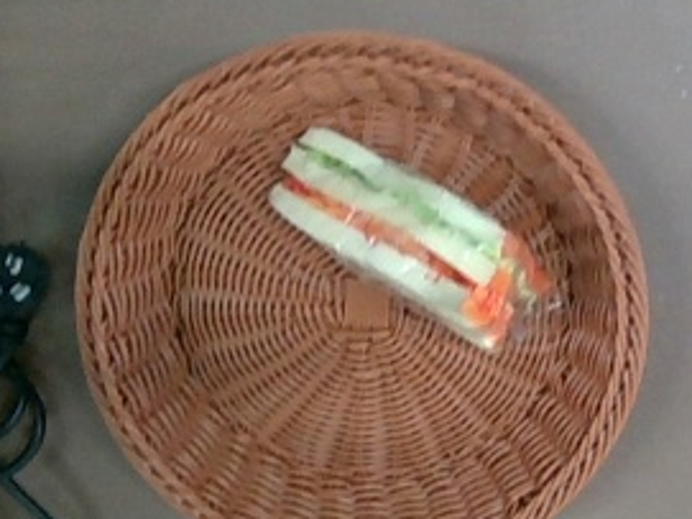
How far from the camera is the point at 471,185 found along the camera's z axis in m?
0.523

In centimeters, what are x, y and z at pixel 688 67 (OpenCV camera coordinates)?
(18.2, -10.3, 50.9)

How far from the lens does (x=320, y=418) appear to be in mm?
571

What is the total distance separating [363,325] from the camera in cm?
54.9

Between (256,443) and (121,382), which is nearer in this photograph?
(121,382)

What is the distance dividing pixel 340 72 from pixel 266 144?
68 mm

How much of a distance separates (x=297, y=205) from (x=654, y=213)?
0.641ft

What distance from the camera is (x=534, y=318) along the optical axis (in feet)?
1.764

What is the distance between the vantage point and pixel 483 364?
0.549 m

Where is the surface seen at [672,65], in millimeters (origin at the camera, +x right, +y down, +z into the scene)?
(174, -104, 510)

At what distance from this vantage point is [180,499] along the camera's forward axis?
21.64 inches

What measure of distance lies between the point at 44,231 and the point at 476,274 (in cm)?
27.1

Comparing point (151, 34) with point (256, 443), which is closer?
point (151, 34)

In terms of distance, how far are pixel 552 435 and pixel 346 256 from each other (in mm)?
160

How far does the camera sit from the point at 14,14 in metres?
0.551

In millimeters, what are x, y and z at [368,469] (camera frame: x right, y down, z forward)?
(15, 121, 577)

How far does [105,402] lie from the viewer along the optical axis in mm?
542

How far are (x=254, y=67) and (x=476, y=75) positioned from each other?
10.6 cm

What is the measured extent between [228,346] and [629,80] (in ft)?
0.866

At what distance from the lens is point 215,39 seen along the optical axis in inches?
21.25
